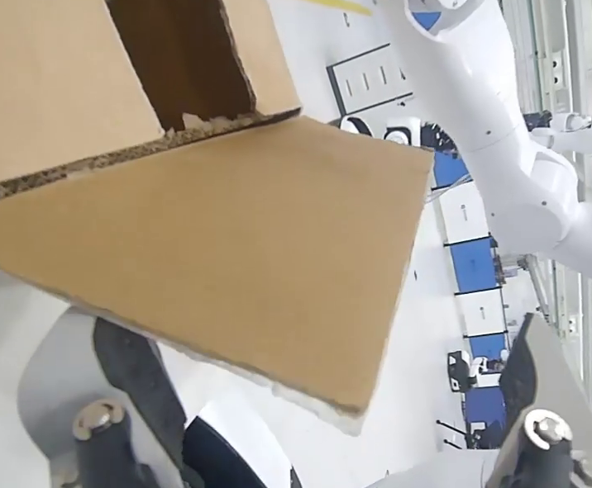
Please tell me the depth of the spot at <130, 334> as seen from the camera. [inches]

Estimated at 4 inches.

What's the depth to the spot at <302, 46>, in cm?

I'd estimate 267 centimetres.

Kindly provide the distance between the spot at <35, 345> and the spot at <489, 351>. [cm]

Looks like 670 centimetres.

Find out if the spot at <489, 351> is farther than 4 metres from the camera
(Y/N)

Y

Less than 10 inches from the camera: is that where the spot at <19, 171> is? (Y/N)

Y

